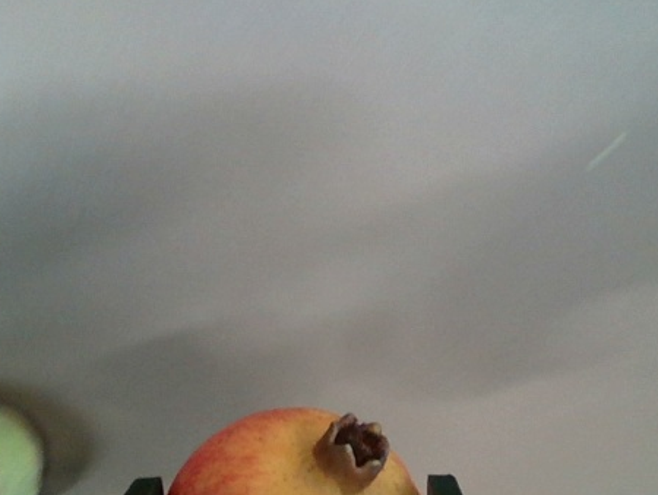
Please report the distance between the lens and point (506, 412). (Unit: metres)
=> 0.28 m
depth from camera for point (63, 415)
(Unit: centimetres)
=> 28 cm
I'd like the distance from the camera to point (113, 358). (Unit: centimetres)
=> 27 cm
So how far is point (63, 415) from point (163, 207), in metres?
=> 0.12 m
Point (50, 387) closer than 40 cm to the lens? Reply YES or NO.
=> YES
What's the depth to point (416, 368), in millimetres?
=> 273 mm
